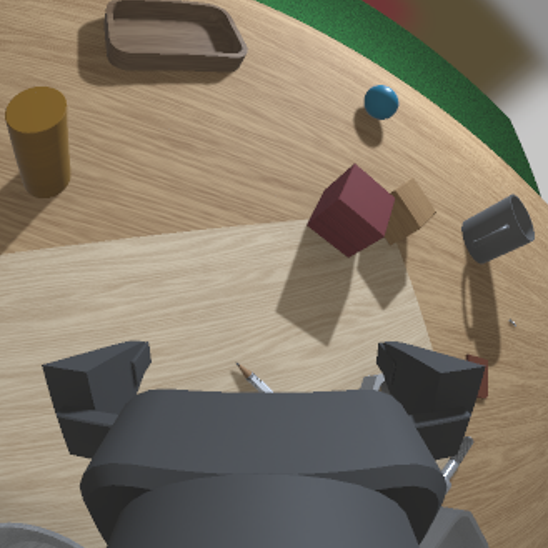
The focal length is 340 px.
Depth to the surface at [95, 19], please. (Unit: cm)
Roughly 31.9 centimetres

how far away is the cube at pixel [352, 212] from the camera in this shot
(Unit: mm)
Roughly 315 millimetres

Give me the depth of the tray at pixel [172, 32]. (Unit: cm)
Roughly 36.4 centimetres

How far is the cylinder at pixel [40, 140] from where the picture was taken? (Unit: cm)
Roughly 17.9 centimetres

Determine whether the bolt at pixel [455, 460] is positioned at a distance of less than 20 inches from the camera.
Yes

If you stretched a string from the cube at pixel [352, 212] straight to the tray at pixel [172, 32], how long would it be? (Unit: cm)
Roughly 34.1 centimetres

